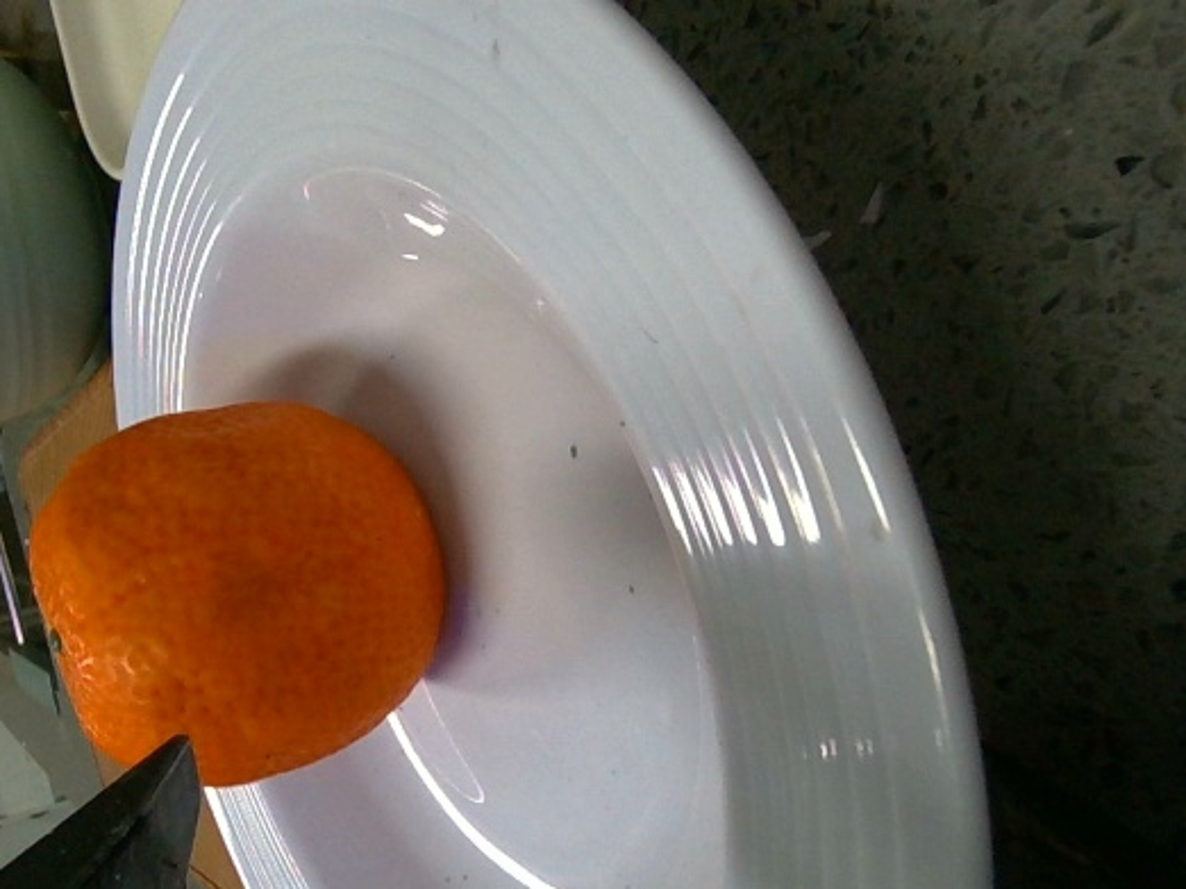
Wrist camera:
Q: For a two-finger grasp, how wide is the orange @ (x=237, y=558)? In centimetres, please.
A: 6.4 centimetres wide.
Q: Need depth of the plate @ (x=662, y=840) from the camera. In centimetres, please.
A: About 13.7 centimetres from the camera.
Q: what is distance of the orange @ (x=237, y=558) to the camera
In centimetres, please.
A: I'd estimate 13.8 centimetres.
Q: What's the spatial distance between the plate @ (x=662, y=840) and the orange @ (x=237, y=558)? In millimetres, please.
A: I'd say 77 millimetres.
